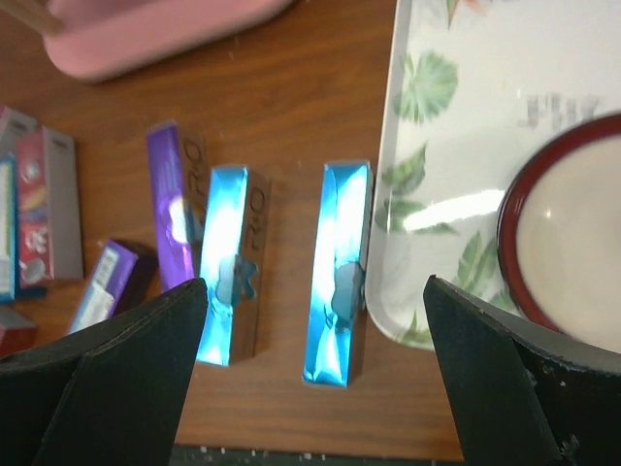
Question: Turning the picture 90 degrees anticlockwise into portrait, which half would hold the floral tray at <490, 77>, the bottom or top?
Answer: top

Question: If the photo were rotated 360 degrees, which side would the floral tray at <490, 77> end up on, left or right?
Answer: right

